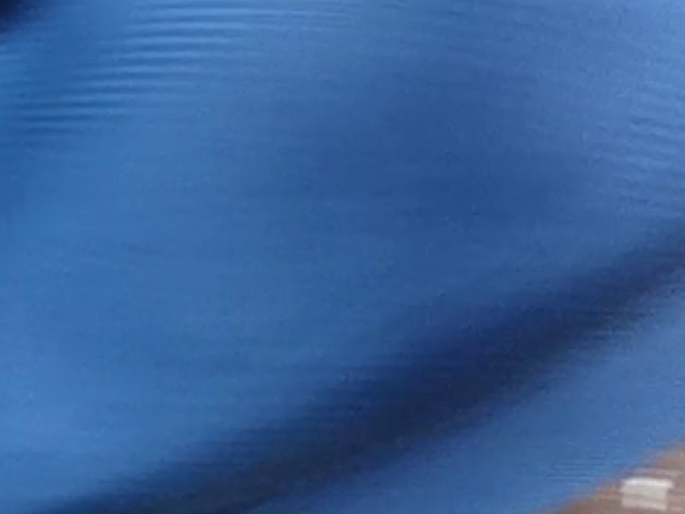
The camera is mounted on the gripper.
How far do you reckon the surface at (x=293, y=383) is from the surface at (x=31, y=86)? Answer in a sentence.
The vector from the surface at (x=293, y=383) to the surface at (x=31, y=86) has a length of 4 centimetres.
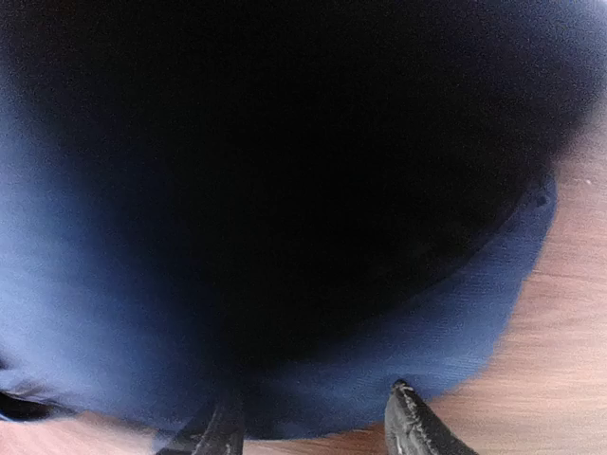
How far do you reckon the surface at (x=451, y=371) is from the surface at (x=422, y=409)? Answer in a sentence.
The vector from the surface at (x=451, y=371) to the surface at (x=422, y=409) has a length of 6 centimetres.
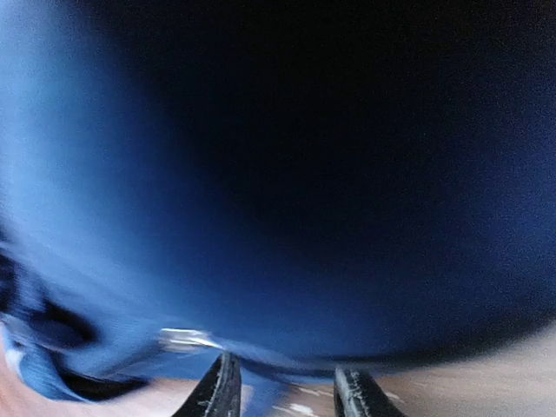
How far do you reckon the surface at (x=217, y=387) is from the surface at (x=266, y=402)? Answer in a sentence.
The vector from the surface at (x=217, y=387) to the surface at (x=266, y=402) has a length of 9 centimetres.
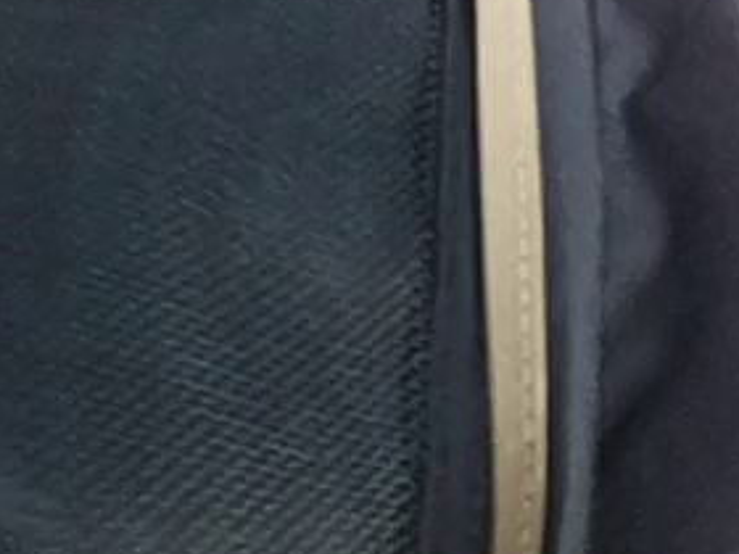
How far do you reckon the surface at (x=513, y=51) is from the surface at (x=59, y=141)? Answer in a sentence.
The vector from the surface at (x=513, y=51) to the surface at (x=59, y=141) has a length of 7 centimetres.
